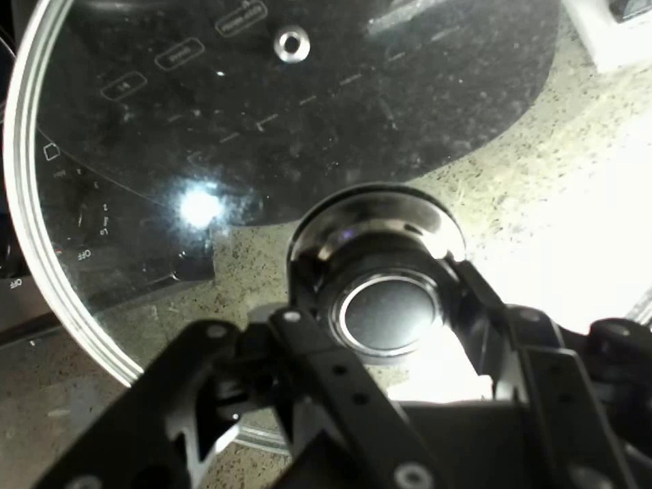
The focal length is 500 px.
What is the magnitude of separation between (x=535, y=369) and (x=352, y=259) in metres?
0.06

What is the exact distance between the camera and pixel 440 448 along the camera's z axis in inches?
3.45

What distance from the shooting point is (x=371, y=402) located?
8.9cm

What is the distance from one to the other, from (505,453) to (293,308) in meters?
0.06

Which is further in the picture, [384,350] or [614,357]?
[384,350]

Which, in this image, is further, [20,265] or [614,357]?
[20,265]

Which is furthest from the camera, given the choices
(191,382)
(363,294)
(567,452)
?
(363,294)

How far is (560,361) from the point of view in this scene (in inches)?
4.07

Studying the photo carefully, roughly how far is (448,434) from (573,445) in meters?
0.02

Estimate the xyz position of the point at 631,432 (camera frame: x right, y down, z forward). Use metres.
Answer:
(0.072, 0.044, 0.123)

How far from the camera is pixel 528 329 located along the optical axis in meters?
0.12

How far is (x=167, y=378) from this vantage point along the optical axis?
9.9 centimetres

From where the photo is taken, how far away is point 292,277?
0.503 feet

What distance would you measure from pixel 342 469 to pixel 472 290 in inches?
3.33

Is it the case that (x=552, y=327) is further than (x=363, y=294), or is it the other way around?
(x=363, y=294)

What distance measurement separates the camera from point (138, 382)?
9.7cm

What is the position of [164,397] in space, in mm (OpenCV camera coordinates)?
(-31, 29, 93)

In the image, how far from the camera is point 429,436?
9.1 cm

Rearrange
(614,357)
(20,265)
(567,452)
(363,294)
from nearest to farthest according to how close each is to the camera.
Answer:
(567,452), (614,357), (363,294), (20,265)

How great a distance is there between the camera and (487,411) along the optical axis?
9.8 cm

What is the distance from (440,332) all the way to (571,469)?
0.290 feet

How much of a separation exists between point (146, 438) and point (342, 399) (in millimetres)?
34

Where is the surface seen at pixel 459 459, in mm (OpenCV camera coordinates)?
(22, 36, 85)
